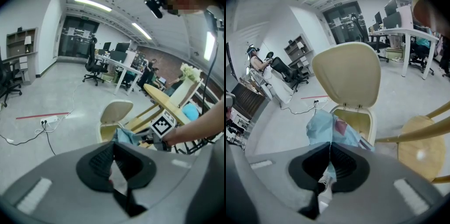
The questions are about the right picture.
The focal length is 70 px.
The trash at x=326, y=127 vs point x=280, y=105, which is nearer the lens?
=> trash at x=326, y=127
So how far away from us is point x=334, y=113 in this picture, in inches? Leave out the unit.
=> 12.7
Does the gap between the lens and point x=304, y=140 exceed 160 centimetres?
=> no
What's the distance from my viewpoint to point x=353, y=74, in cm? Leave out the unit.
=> 14.6
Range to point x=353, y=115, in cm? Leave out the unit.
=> 31.5
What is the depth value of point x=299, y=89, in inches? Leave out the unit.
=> 64.1
